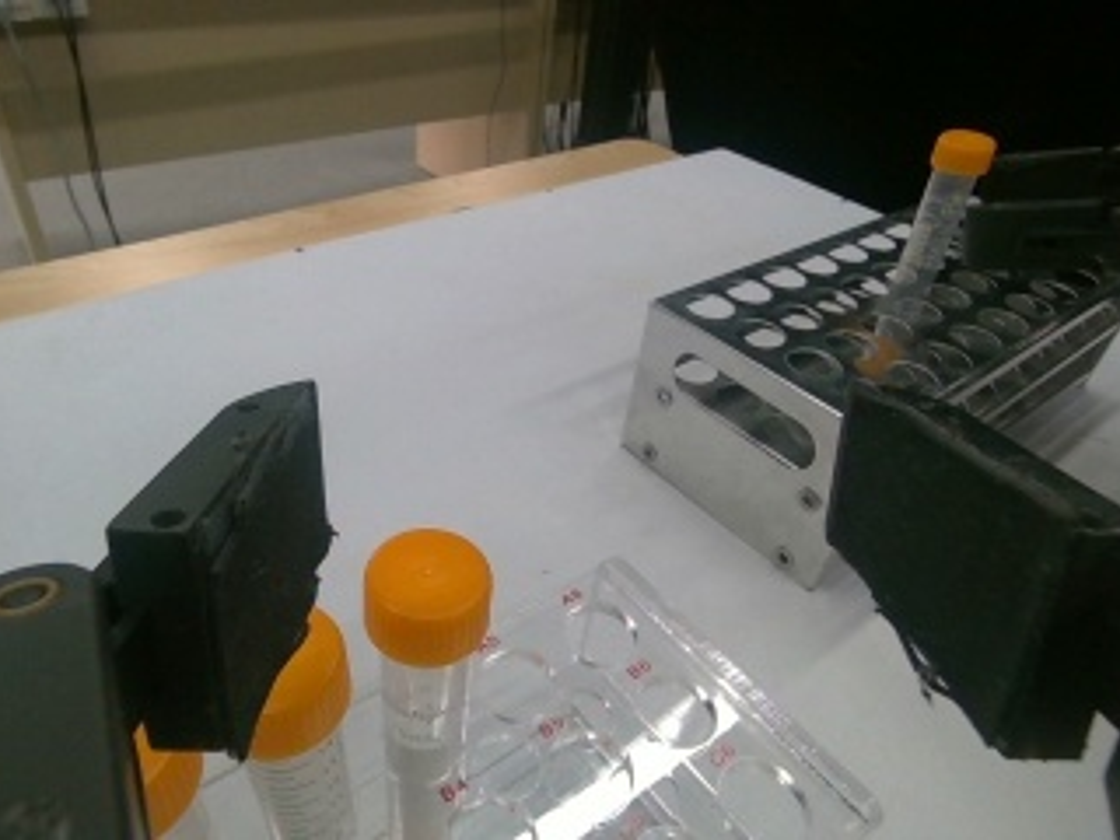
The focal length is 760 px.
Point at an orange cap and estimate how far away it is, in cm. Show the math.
Location: (432, 568)
Opposite edges: (428, 530), (428, 666)
Span in the image = 666 - 530 = 136 px
Real span ≈ 2.2 cm
Distance = focal length × real span / span in the image = 760 × 2.2 / 136 = 12.3 cm
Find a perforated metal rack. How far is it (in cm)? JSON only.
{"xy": [754, 341], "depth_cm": 27.9}
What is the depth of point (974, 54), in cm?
100.8
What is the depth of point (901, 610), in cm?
8.7
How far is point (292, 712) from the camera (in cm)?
10.3
